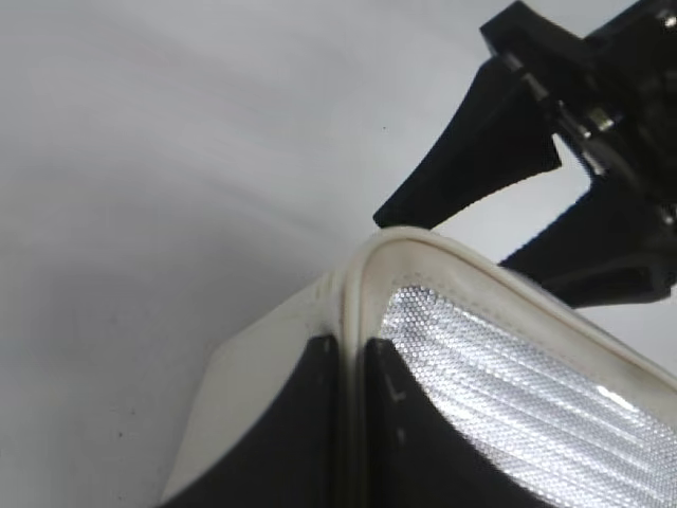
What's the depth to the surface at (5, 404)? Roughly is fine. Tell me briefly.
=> Somewhere near 9 inches.
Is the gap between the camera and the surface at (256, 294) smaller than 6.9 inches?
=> No.
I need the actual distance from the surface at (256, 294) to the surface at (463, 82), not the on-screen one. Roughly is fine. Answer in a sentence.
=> I get 8 inches.
